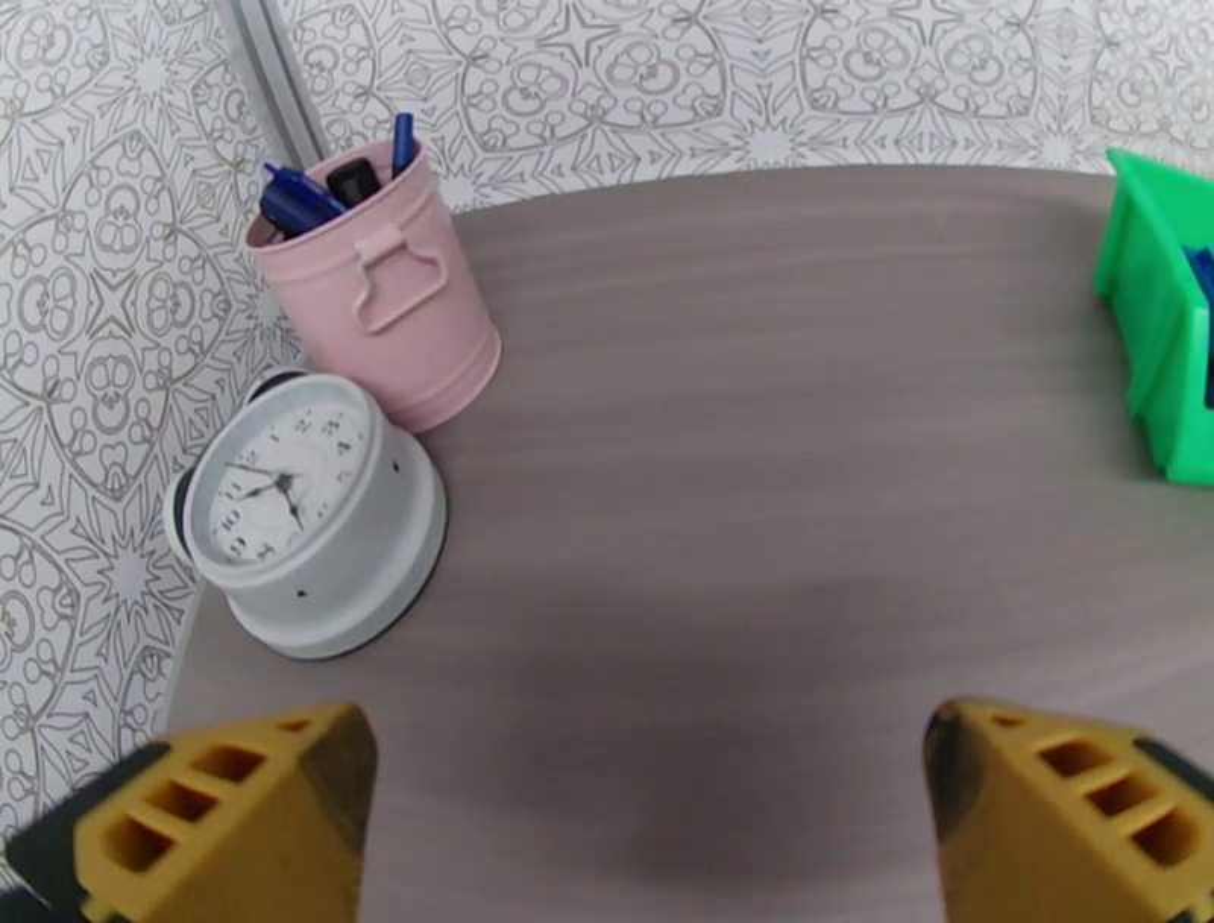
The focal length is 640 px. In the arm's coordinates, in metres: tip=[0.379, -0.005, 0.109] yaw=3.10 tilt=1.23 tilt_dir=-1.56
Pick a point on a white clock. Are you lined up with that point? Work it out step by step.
White clock: at (305, 509)
Going straight down, the gripper lands at: (694, 828)
Offset right in the image ≈ -0.134 m
Offset up in the image ≈ 0.101 m
Image right, in the arm's axes = (cos(yaw), sin(yaw)) = (cos(3.10), sin(3.10)) = (-0.999, 0.042)
Image up, in the arm's axes = (-sin(yaw), cos(yaw)) = (-0.042, -0.999)
Move = offset right · image right + offset up · image up = -0.134 · (-0.999, 0.042) + 0.101 · (-0.042, -0.999) = (0.130, -0.107) m
New position = tip + move = (0.379, -0.005) + (0.130, -0.107) = (0.509, -0.112) m
Length of the move = √(0.130² + (-0.107)²) = 0.168 m
Lined up (within 0.02 m)? 0.168 ≥ 0.02, so no
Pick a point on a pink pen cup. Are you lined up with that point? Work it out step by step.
Pink pen cup: at (386, 296)
Going straight down, the gripper lands at: (694, 828)
Offset right in the image ≈ -0.108 m
Offset up in the image ≈ 0.181 m
Image right, in the arm's axes = (cos(yaw), sin(yaw)) = (cos(3.10), sin(3.10)) = (-0.999, 0.042)
Image up, in the arm's axes = (-sin(yaw), cos(yaw)) = (-0.042, -0.999)
Move = offset right · image right + offset up · image up = -0.108 · (-0.999, 0.042) + 0.181 · (-0.042, -0.999) = (0.100, -0.185) m
New position = tip + move = (0.379, -0.005) + (0.100, -0.185) = (0.479, -0.190) m
Length of the move = √(0.100² + (-0.185)²) = 0.210 m
Lined up (within 0.02 m)? 0.210 ≥ 0.02, so no
